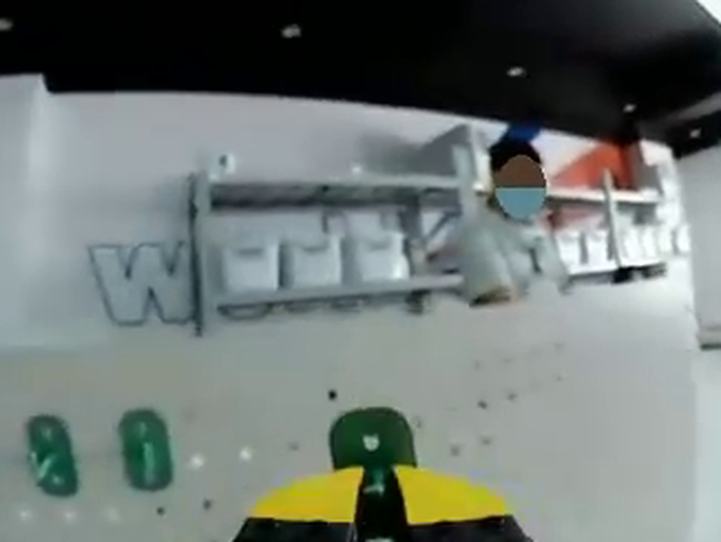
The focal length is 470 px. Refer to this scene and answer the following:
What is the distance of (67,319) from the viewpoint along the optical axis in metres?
2.217

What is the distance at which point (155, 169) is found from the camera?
2520mm

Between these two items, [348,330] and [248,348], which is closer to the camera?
[248,348]

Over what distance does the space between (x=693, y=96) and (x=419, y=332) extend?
15.557ft

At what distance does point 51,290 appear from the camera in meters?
2.194

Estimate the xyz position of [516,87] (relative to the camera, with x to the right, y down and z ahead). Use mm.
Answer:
(1154, -1351, 3155)

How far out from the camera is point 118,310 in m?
2.352

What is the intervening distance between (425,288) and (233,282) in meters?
1.072

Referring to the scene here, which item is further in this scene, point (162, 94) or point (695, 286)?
point (695, 286)

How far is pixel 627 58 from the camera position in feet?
9.387

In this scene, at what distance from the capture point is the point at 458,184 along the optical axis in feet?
8.842

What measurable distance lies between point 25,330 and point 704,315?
5.636 metres

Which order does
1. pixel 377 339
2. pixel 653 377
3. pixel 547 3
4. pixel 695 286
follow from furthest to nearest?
pixel 695 286
pixel 547 3
pixel 653 377
pixel 377 339

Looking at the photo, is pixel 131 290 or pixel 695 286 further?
pixel 695 286

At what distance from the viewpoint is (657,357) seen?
1.254 feet

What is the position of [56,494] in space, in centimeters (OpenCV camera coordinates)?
(-15.5, 11.6, 18.3)

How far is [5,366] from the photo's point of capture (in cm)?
18.2

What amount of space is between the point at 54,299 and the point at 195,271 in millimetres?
854

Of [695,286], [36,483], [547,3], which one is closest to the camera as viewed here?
[36,483]

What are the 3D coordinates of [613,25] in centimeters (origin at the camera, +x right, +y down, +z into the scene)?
(168.9, -162.0, 248.8)

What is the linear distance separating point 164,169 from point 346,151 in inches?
46.59

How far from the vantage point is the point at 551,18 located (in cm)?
242.5

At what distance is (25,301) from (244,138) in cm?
161.7
